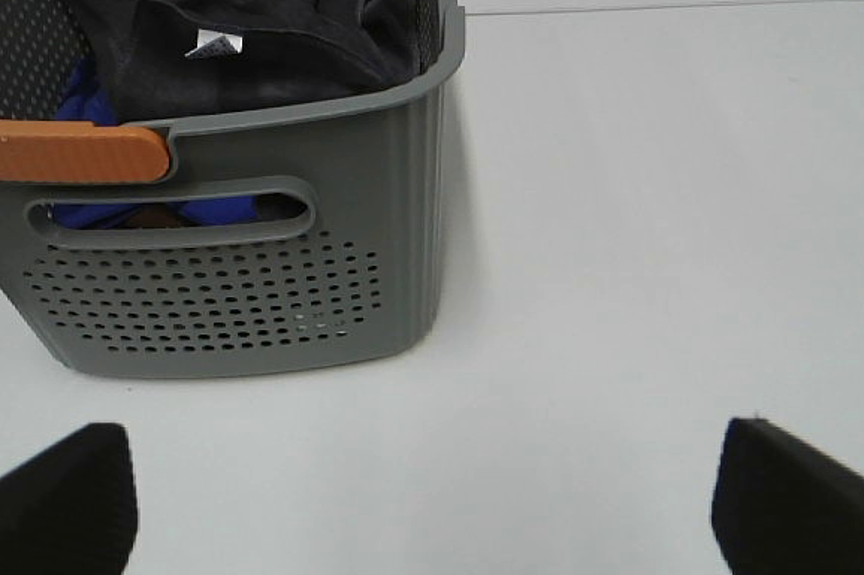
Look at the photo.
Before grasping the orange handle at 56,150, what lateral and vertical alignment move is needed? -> The move is 136 mm left and 19 mm up.
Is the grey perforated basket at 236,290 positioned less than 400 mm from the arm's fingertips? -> yes
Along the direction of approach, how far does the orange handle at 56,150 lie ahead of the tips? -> About 178 mm along the axis.
